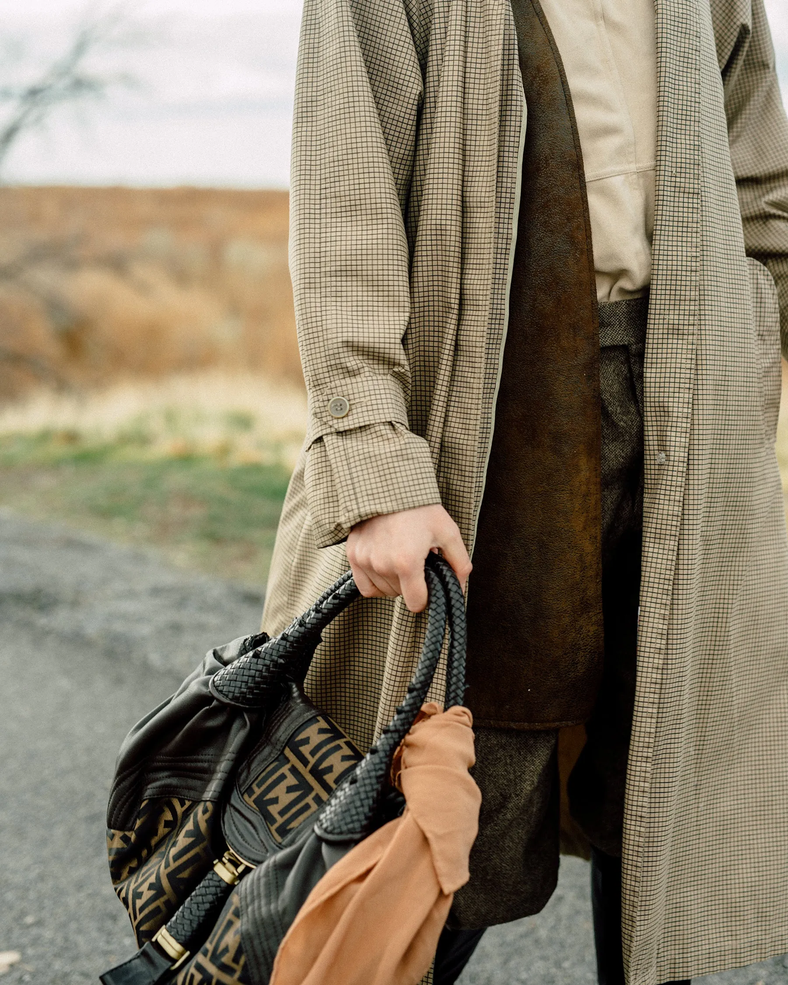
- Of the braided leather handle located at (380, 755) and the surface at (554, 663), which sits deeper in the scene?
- the surface at (554, 663)
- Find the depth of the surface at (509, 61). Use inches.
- 51.9 in
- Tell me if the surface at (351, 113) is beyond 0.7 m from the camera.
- yes
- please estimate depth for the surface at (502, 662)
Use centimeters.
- 141.3 cm
